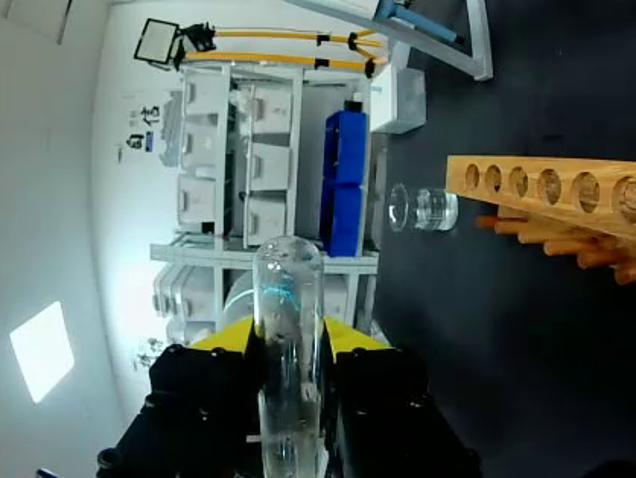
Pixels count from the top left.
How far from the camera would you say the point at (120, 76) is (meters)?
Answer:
roughly 2.001 m
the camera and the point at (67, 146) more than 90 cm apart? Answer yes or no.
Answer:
yes
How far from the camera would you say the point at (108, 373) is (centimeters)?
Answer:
roughly 254.8 cm
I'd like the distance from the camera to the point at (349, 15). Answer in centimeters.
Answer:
roughly 27.6 cm
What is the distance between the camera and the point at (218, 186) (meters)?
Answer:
roughly 1.764 m
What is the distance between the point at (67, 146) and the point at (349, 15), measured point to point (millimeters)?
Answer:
roughly 2468 mm
